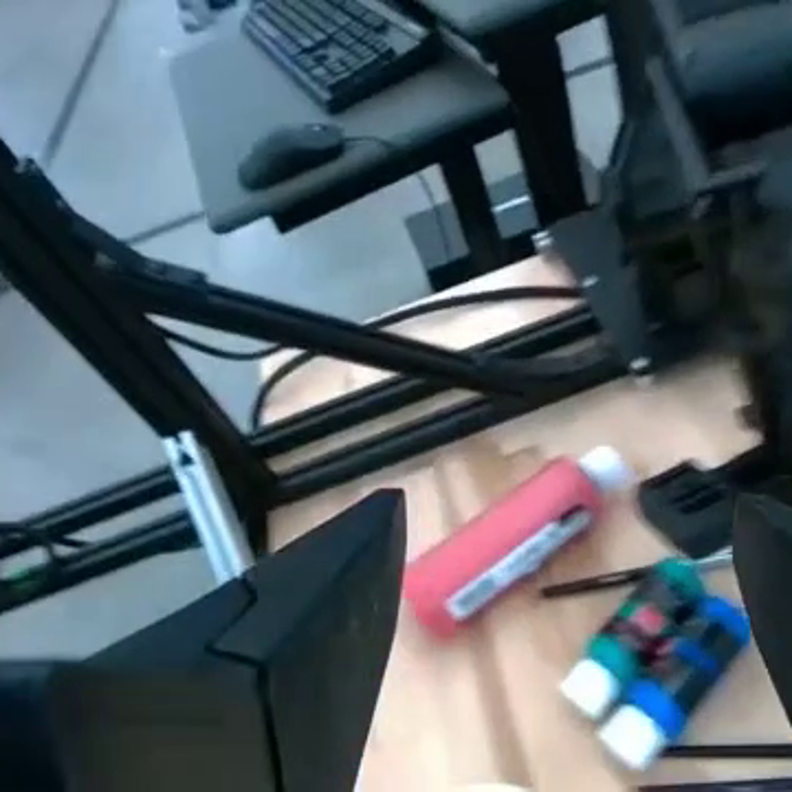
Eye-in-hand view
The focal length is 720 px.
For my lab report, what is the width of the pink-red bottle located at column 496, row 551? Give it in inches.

1.9in

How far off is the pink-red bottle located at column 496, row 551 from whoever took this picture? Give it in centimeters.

43.6cm

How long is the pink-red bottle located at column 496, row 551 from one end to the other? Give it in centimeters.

16.1cm

